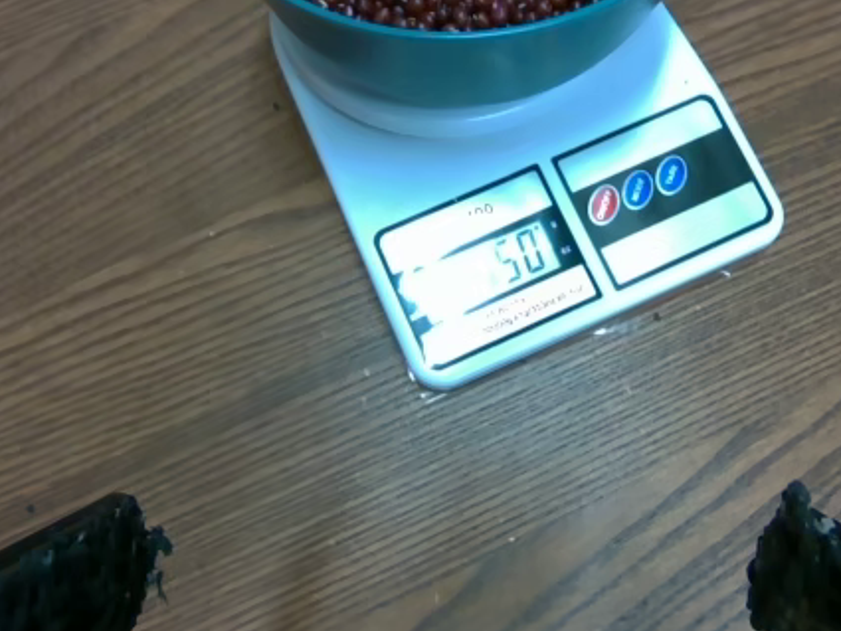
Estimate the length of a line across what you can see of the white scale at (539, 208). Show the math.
Real size: about 15.0 cm
Edge pixels: (344, 212), (699, 61)
Apparent size = sqrt((699 - 344)^2 + (212 - 61)^2) = 386 px
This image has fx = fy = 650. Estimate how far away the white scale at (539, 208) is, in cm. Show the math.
Depth = focal length * real size / apparent size = 650 * 15.0 / 386 = 25.3 cm
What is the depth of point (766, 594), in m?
0.098
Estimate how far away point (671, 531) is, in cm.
22.4
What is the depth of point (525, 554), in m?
0.223
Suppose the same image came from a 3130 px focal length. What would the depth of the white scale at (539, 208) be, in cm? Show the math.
Depth = focal length * real size / apparent size = 3130 * 15.0 / 386 = 121.6 cm
